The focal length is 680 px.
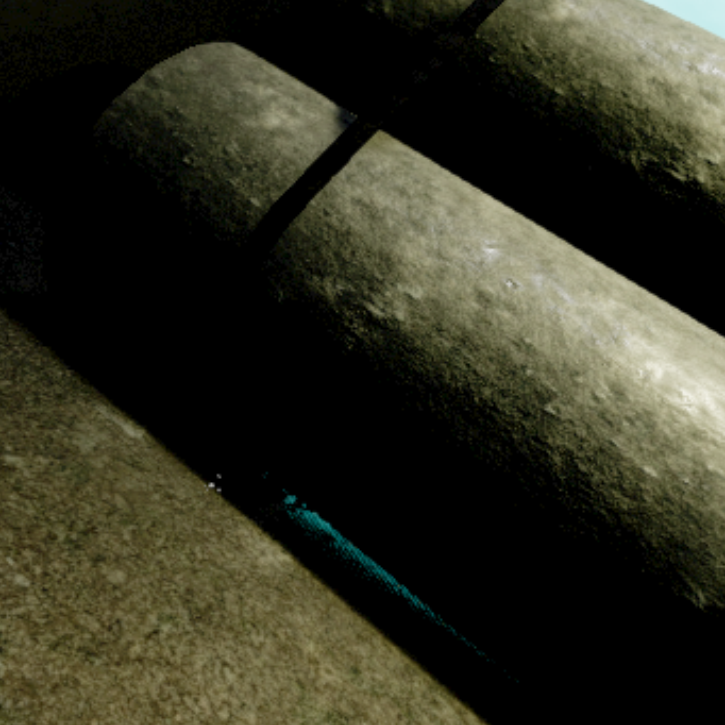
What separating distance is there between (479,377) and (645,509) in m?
0.81

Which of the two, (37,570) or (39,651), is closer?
(39,651)

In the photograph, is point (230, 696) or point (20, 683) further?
point (230, 696)

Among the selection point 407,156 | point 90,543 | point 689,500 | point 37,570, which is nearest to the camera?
point 37,570

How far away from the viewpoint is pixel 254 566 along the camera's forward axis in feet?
9.79

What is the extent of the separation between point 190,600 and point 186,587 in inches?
2.3

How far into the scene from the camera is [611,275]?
3.51 m

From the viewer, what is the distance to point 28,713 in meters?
1.77

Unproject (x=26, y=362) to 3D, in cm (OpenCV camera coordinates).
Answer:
(-162, -2, 321)

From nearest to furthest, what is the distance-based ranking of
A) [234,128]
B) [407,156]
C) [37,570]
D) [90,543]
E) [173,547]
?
[37,570] < [90,543] < [173,547] < [234,128] < [407,156]

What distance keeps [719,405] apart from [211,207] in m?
2.45

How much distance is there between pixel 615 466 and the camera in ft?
9.68

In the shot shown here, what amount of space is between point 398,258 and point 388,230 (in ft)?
0.51

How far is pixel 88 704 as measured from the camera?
1905 millimetres

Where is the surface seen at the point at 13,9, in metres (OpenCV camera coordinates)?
(-2.74, -2.77, 4.78)

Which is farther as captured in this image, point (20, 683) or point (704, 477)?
point (704, 477)

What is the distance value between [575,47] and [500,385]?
2.18m

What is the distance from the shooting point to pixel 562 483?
297 cm

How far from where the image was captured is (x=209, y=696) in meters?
2.22

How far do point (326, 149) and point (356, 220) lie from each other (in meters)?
0.43

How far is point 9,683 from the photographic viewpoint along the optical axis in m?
1.80

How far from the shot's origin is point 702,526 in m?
2.90

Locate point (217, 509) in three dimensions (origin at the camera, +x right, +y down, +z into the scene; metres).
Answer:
(-0.67, 0.63, 3.19)
